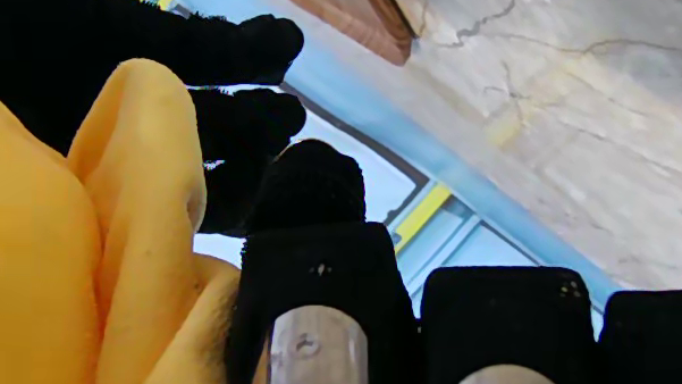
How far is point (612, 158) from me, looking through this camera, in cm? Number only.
28.2
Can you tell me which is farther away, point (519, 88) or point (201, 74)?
point (519, 88)
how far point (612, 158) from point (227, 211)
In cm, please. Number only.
19.1
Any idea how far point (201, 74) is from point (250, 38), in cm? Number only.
2.1
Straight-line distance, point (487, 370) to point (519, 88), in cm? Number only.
26.4
